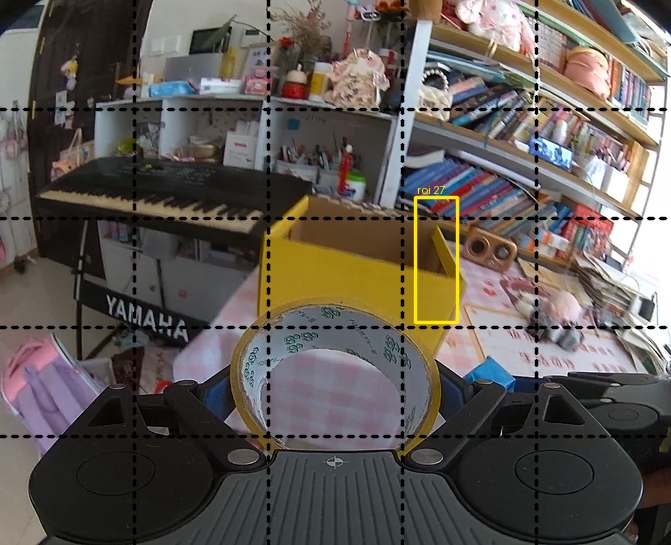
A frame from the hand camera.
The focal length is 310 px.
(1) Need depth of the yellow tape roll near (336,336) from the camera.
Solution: 154 mm.
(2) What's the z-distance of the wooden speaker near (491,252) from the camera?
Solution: I'd estimate 720 mm.
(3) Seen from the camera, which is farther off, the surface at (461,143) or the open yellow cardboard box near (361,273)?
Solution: I think the surface at (461,143).
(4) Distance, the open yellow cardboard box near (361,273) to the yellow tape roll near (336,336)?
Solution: Somewhere around 200 mm.
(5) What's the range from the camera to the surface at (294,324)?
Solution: 145 mm from the camera.
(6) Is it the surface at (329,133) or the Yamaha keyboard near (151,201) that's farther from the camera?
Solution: Farther: the surface at (329,133)
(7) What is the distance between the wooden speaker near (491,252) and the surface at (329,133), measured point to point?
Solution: I'd say 703 mm.
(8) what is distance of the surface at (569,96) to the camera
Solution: It's 652 mm away.
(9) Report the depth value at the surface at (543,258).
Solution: Somewhere near 867 mm.
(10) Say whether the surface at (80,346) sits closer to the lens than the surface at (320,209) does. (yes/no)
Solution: no
